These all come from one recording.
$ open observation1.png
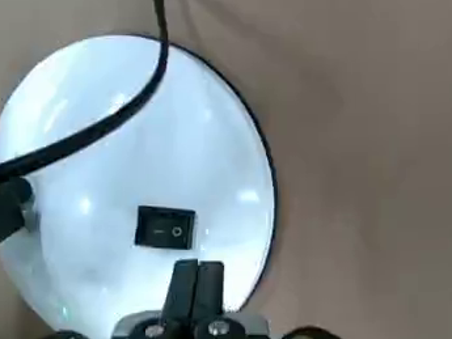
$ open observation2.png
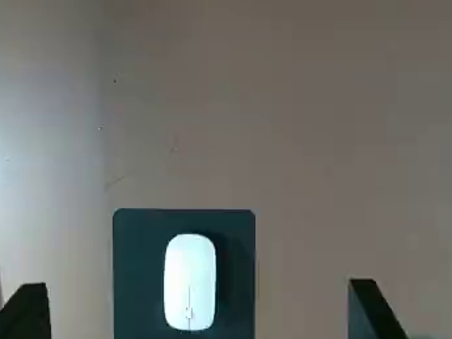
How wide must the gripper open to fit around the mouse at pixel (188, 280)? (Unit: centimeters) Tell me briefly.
The mouse at pixel (188, 280): about 5.9 centimetres.
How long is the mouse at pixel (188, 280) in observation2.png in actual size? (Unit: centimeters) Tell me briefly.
Roughly 11.1 centimetres.
